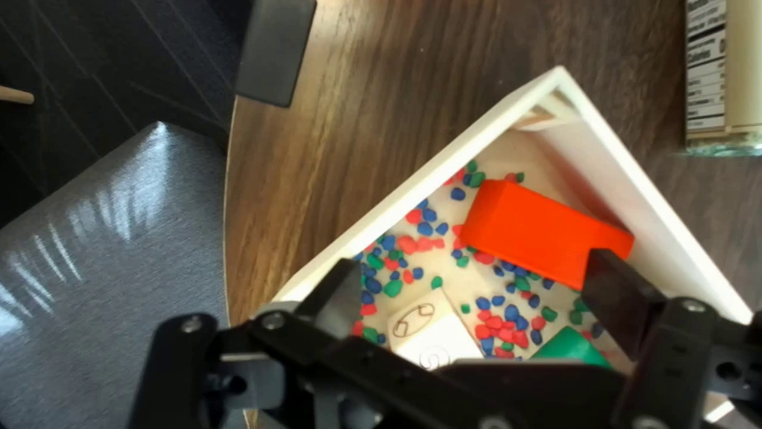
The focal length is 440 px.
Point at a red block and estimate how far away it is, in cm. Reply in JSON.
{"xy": [536, 232], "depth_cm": 17.7}
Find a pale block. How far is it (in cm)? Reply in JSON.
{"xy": [434, 330], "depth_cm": 18.3}
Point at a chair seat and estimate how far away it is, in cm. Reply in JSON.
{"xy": [131, 280], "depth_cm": 85.0}
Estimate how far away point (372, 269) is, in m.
0.21
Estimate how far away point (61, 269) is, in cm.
85.2
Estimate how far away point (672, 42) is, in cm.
19.6
